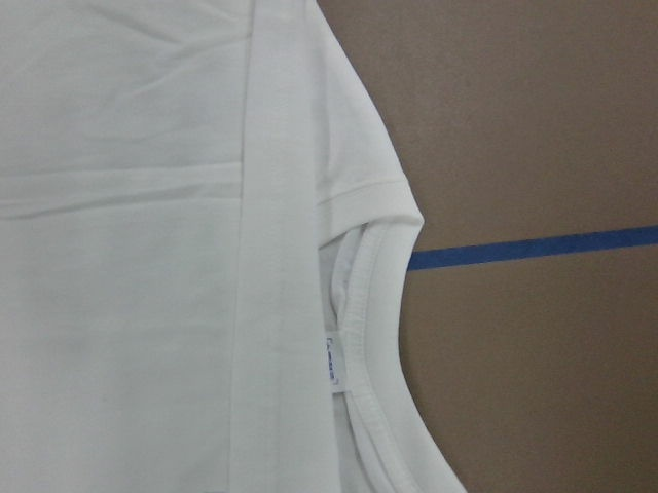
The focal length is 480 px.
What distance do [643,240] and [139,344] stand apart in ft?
0.882

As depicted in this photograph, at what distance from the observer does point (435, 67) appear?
10.76 inches

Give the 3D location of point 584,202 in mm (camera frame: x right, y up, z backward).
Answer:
(139, 23, -259)

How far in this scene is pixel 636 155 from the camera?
266 millimetres

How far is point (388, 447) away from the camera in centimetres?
22.7

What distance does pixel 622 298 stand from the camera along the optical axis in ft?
0.819

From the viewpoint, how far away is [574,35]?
281mm

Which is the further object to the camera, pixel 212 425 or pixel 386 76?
pixel 386 76

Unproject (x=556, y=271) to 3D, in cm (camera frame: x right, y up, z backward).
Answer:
(12.0, -1.4, -25.1)

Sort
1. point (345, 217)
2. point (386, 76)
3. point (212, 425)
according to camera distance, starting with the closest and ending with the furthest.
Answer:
point (212, 425)
point (345, 217)
point (386, 76)

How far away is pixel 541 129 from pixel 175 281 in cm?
21.6

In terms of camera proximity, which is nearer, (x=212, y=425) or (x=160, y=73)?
(x=212, y=425)

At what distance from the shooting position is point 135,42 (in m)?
0.267

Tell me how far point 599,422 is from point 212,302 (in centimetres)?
20.3

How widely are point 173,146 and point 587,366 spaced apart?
0.803 feet

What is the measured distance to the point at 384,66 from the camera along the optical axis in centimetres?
27.2

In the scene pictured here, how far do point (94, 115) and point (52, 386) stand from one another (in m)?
0.142

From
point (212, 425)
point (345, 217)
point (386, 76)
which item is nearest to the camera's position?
point (212, 425)

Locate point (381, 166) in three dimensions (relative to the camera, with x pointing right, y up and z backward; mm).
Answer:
(28, 42, -256)

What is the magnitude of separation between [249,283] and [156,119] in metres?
0.104

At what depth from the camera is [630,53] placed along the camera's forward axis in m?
0.280

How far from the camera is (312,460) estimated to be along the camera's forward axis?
225mm
